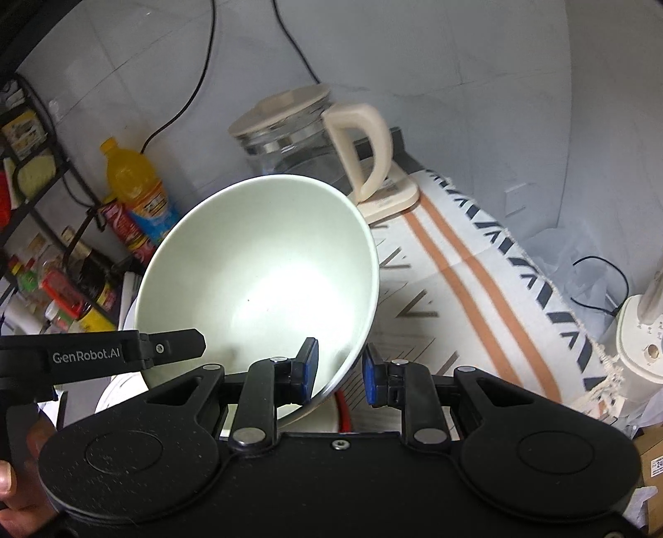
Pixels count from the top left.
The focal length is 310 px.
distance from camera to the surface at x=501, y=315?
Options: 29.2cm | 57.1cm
29.2cm
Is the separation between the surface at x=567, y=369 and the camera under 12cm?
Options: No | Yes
No
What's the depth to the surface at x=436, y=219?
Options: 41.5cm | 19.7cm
41.5cm
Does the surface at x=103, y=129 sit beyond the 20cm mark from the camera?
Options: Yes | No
Yes
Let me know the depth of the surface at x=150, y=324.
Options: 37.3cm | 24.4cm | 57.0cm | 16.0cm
16.0cm
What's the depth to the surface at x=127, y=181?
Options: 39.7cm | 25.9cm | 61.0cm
39.7cm
